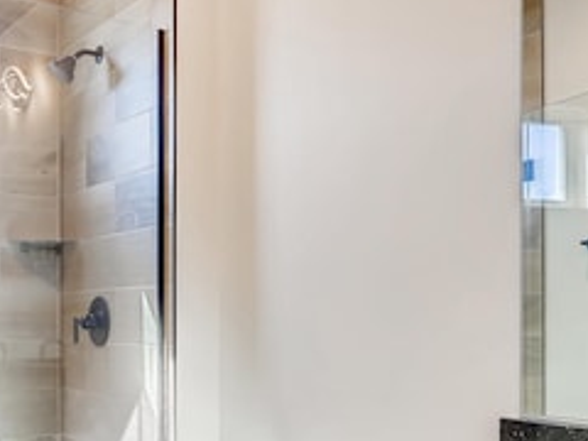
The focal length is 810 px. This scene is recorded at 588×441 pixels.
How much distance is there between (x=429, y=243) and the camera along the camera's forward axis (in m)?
1.83

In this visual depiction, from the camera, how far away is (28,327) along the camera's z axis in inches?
99.7

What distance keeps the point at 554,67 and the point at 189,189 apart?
1.18 metres

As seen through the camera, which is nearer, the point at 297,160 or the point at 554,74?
the point at 554,74

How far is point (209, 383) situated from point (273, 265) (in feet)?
1.41

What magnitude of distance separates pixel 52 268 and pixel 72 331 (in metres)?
0.22

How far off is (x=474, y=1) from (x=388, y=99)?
294mm

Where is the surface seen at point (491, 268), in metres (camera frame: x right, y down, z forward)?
(0.41, 0.10, 1.69)

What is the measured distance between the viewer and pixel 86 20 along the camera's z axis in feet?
8.89

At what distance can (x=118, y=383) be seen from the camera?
2486mm

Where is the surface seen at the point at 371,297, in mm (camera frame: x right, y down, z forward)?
(185, 192, 1961)

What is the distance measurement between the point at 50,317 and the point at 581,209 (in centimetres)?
170

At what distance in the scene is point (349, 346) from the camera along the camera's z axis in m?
2.01

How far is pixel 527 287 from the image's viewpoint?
5.30 ft

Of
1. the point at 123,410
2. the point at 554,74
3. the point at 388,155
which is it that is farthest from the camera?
the point at 123,410

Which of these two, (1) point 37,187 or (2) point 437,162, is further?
(1) point 37,187

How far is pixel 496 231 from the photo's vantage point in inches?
66.4

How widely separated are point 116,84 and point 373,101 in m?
0.98

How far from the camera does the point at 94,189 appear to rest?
2617 mm

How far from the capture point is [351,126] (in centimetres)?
207

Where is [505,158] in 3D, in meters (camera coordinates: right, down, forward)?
(0.43, -0.12, 1.69)

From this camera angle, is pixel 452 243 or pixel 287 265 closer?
pixel 452 243

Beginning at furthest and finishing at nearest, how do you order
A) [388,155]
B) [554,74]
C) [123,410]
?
[123,410] → [388,155] → [554,74]
